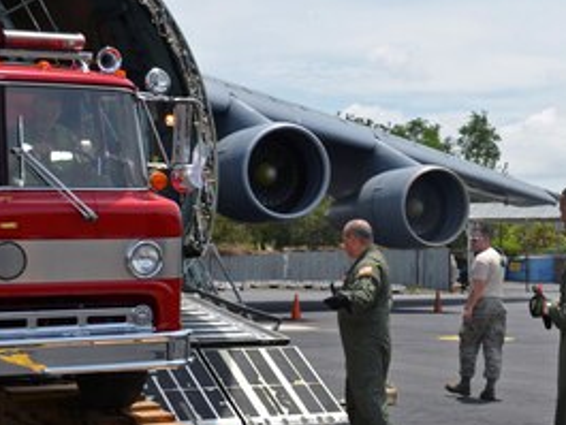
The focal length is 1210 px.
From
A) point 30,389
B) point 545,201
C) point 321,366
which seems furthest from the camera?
point 545,201

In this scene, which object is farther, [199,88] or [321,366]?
[321,366]

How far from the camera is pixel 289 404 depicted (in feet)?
31.9

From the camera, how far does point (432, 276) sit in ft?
152

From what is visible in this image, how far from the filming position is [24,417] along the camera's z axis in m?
8.90

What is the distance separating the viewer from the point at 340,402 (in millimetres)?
9936

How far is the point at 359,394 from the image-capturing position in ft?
26.5

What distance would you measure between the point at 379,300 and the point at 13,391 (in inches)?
122

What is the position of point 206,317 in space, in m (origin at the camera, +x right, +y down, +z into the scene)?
(-0.68, 0.94, 10.92)

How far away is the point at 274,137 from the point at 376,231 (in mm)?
4505

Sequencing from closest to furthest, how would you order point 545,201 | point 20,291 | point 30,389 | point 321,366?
point 20,291 → point 30,389 → point 321,366 → point 545,201

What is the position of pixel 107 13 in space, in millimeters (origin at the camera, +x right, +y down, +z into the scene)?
(-1733, -1977, 12501)

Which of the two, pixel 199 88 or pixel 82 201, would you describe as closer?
pixel 82 201

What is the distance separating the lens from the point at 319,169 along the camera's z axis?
15.6 metres

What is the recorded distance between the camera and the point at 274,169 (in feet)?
51.9

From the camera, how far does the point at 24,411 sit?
29.8 feet

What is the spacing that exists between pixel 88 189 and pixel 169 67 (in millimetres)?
4178

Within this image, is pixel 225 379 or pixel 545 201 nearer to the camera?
pixel 225 379

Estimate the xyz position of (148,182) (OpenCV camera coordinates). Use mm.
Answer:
(-891, -194, 8241)

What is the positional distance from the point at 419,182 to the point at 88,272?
503 inches

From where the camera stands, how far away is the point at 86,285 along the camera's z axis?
25.3 ft

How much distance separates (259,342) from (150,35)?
357 centimetres

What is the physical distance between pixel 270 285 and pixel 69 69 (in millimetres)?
42335
